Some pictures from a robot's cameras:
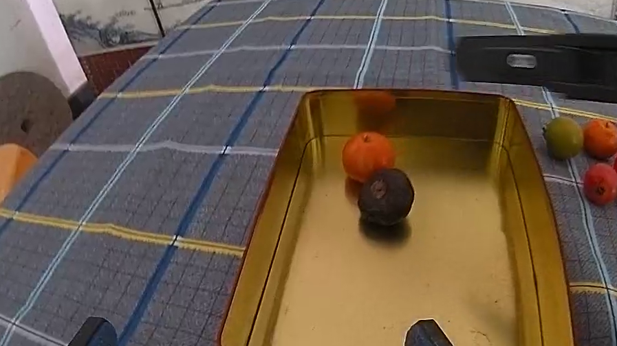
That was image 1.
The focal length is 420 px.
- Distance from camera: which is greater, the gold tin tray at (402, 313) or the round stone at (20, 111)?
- the round stone
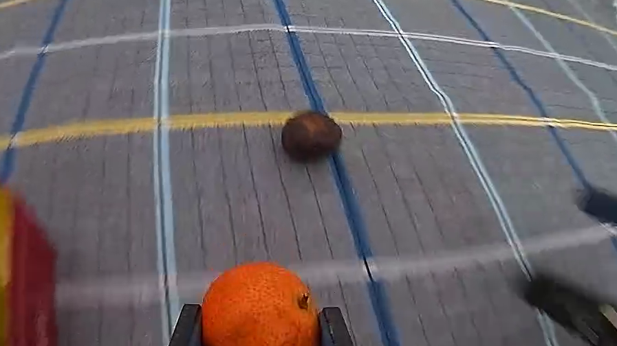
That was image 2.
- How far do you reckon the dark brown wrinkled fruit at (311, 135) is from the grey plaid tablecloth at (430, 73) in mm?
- 150 mm
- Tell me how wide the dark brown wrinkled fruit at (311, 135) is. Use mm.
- 36 mm
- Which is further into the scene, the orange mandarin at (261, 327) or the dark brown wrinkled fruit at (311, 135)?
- the dark brown wrinkled fruit
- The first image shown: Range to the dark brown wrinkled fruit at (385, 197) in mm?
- 272 mm
